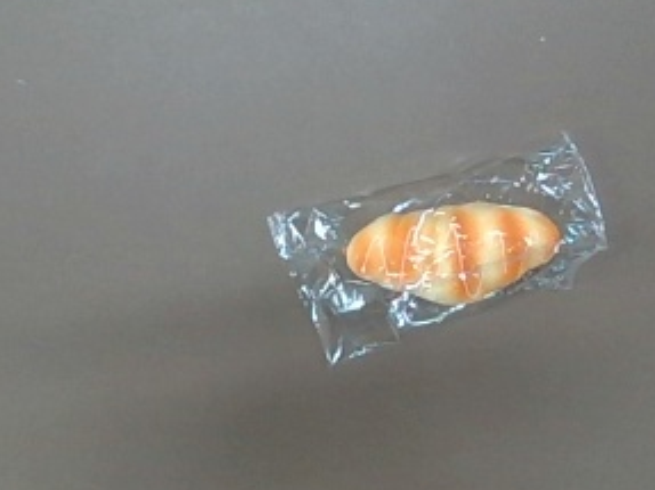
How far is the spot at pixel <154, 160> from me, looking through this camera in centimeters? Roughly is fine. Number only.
57
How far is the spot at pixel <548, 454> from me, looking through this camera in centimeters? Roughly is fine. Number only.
60
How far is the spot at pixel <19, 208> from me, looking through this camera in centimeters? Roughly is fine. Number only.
58
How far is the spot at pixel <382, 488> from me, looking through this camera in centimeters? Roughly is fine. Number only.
60
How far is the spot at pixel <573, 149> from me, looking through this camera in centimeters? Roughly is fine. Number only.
57
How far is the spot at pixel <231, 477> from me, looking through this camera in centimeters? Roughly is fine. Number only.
60
